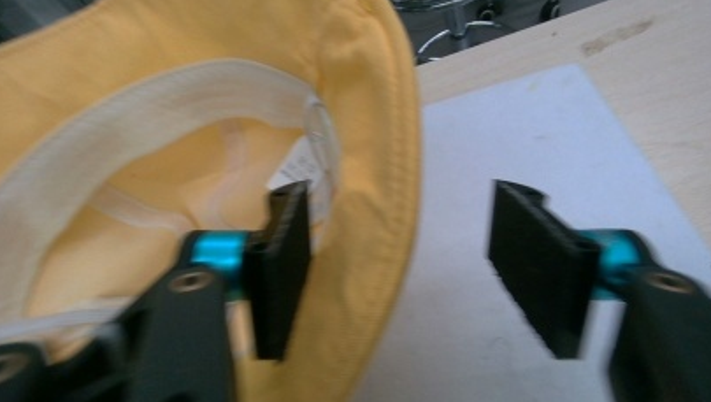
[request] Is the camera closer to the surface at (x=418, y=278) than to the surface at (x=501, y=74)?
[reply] Yes.
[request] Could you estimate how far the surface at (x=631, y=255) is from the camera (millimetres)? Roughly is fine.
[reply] 73 millimeters.
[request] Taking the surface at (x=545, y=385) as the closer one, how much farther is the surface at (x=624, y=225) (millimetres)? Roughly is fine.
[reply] 20 millimeters.
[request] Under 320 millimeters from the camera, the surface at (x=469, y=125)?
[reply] Yes.
